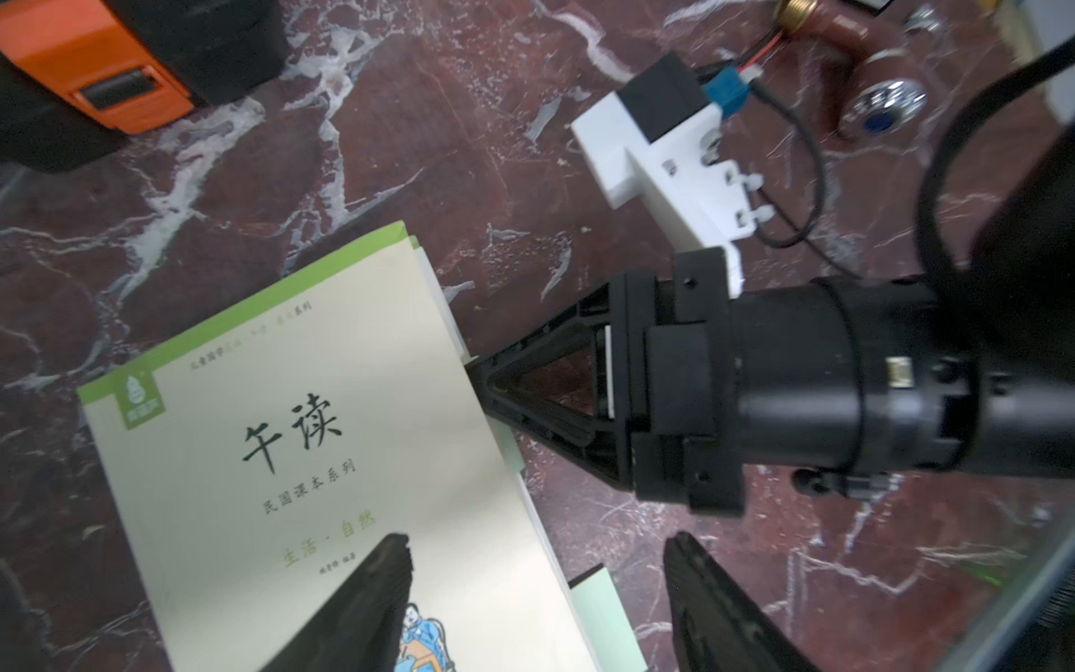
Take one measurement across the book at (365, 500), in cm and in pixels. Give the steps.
Actual size ≈ 15.9 cm
Edge pixels: (147, 593), (496, 445)
Apparent size = √((496 − 147)² + (593 − 445)²) = 379 px
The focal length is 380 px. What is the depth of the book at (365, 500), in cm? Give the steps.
Depth = focal length × actual size ÷ apparent size = 380 × 15.9 ÷ 379 = 15.9 cm
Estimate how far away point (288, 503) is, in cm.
15.9
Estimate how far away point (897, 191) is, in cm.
25.3
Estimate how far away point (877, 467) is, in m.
0.106
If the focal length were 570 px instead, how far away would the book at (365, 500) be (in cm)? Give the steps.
Depth = focal length × actual size ÷ apparent size = 570 × 15.9 ÷ 379 = 23.9 cm
